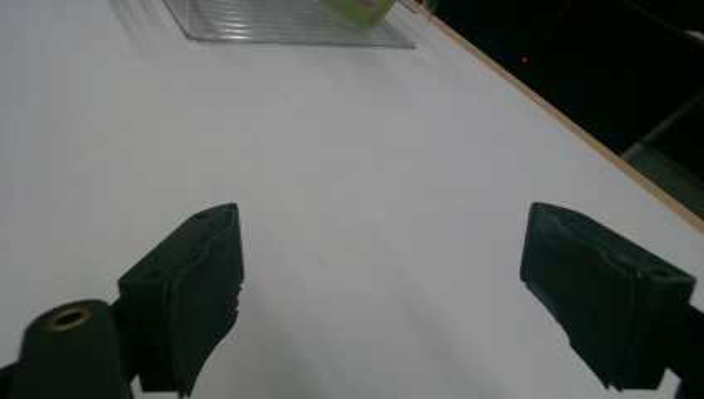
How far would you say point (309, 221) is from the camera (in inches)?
7.44

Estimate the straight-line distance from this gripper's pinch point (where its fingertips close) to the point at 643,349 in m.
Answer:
0.07

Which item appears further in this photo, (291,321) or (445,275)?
(445,275)

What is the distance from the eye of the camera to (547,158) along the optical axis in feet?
1.10

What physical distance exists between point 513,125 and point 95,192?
1.142 feet

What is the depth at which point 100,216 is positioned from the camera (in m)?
0.15

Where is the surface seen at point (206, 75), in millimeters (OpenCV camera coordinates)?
(-98, -83, 243)

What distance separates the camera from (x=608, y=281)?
2.66 inches

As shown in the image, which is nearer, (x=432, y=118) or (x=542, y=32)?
(x=432, y=118)

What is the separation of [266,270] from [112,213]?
0.07 metres

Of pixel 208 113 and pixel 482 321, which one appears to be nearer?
pixel 482 321

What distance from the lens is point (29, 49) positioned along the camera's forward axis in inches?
7.98

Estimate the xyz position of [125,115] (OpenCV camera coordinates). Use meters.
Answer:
(-0.122, -0.045, 0.194)

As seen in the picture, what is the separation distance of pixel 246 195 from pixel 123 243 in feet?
0.19

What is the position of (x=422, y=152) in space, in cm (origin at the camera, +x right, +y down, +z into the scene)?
(5.3, -3.5, 27.0)

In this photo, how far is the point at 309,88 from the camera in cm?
27.5

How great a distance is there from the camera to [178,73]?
23.3 centimetres

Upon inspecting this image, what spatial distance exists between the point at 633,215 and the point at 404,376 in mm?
289

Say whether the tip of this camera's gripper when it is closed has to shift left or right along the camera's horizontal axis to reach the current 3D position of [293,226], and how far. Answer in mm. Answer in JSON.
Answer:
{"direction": "left", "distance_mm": 38}

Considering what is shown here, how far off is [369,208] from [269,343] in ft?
0.31

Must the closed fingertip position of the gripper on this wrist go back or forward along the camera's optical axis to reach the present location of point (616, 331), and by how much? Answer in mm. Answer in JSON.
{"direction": "back", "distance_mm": 46}

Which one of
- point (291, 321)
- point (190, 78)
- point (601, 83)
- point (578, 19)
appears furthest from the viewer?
point (578, 19)

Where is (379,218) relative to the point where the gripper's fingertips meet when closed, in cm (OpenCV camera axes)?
(0.7, 0.5, 9.5)

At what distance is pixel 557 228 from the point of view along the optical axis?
0.265 feet

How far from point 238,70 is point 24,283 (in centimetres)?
18.3

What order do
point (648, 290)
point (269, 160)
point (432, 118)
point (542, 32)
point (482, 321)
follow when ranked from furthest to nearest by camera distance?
point (542, 32)
point (432, 118)
point (269, 160)
point (482, 321)
point (648, 290)

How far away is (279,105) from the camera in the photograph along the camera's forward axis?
24.8 centimetres
